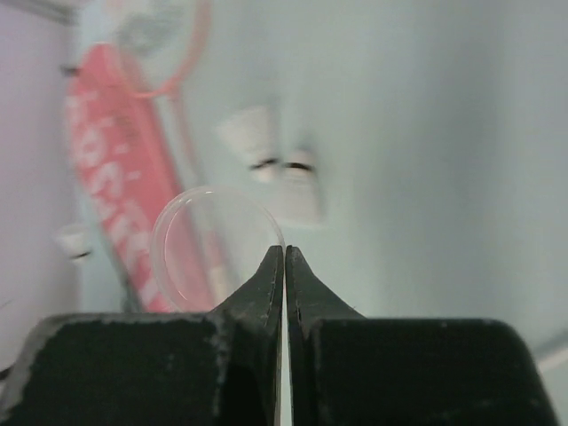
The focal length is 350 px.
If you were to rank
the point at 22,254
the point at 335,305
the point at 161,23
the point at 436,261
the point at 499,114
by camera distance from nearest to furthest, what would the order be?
the point at 335,305 → the point at 499,114 → the point at 436,261 → the point at 161,23 → the point at 22,254

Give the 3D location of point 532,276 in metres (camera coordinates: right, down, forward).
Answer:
(0.177, 0.044, 0.247)

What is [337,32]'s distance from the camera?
334 millimetres

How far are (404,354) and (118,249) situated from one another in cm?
61.8

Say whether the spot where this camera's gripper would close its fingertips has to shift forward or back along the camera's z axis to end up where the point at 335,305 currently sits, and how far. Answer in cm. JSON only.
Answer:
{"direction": "back", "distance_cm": 6.4}

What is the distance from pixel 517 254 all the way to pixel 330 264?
0.161m

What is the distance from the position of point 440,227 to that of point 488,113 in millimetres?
95

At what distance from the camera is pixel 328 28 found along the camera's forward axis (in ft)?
1.117

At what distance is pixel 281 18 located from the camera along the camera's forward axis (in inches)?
14.83

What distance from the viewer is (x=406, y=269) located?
0.998 feet

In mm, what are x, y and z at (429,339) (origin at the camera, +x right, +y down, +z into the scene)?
(13, 12, 33)

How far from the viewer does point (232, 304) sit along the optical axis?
0.086 meters

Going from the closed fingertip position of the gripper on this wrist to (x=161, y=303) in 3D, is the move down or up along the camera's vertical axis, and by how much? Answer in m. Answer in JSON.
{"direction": "down", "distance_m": 0.114}

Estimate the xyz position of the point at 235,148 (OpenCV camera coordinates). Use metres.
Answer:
(-0.057, -0.072, 0.377)

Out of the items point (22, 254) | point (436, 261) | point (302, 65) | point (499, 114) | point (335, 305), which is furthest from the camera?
point (22, 254)

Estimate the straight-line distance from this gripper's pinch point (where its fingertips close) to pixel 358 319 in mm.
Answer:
115

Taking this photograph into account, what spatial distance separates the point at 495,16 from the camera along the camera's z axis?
25.3cm

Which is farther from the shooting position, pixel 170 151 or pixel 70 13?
pixel 70 13

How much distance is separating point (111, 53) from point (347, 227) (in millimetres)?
504

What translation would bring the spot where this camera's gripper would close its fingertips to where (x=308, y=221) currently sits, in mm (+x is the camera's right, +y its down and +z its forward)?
(23, -10, 214)

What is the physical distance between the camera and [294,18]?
36.5cm

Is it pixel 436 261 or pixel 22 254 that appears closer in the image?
pixel 436 261

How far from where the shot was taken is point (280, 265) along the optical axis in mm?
121

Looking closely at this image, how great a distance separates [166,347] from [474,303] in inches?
11.54

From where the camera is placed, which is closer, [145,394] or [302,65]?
[145,394]

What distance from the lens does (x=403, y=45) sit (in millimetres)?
296

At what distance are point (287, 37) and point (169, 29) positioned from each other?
0.214 metres
